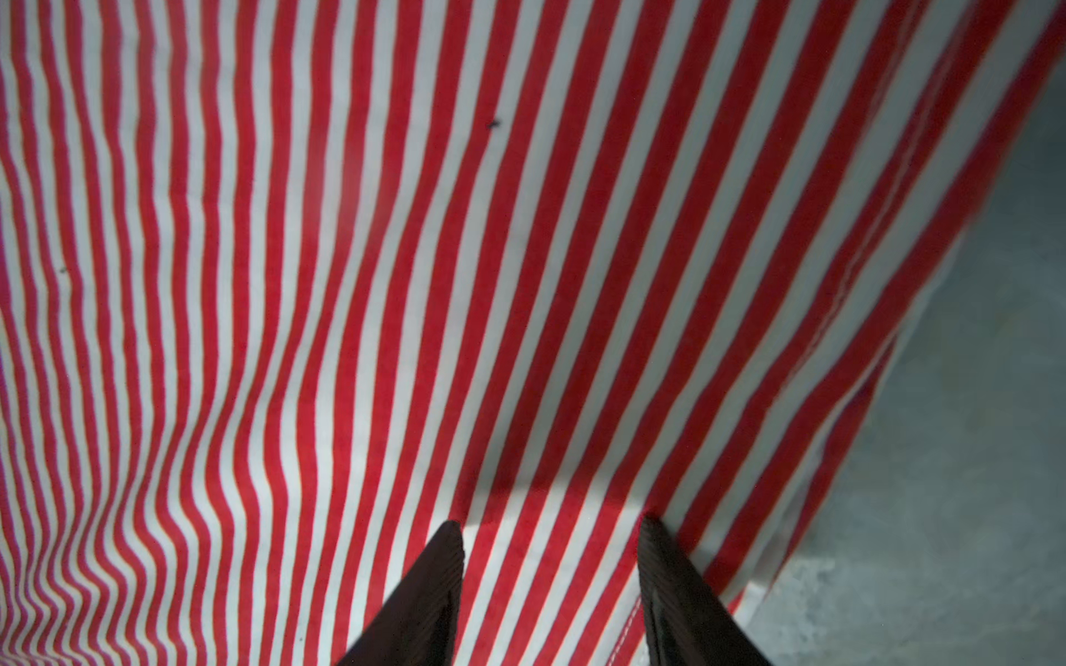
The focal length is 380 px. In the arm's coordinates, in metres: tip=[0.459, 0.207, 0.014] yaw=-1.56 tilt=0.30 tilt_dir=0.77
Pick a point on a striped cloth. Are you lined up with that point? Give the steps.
Striped cloth: at (512, 267)
Going straight down, the gripper lands at: (548, 522)
Offset right in the image ≈ -0.008 m
Offset up in the image ≈ 0.063 m
Image right, in the arm's axes = (cos(yaw), sin(yaw)) = (cos(-1.56), sin(-1.56)) = (0.011, -1.000)
Image up, in the arm's axes = (-sin(yaw), cos(yaw)) = (1.000, 0.011)
Move = offset right × image right + offset up × image up = -0.008 × (0.011, -1.000) + 0.063 × (1.000, 0.011) = (0.063, 0.009) m
New position = tip + move = (0.459, 0.207) + (0.063, 0.009) = (0.522, 0.216) m
Distance to move = √(0.063² + 0.009²) = 0.064 m
Lined up (within 0.02 m)? 0.064 ≥ 0.02, so no
